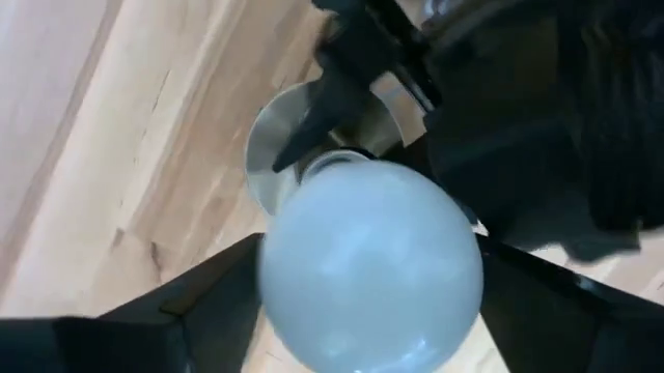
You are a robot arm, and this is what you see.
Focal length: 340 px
The separation between the fingertips and the bulb @ (369,264) measures 3.2 centimetres.
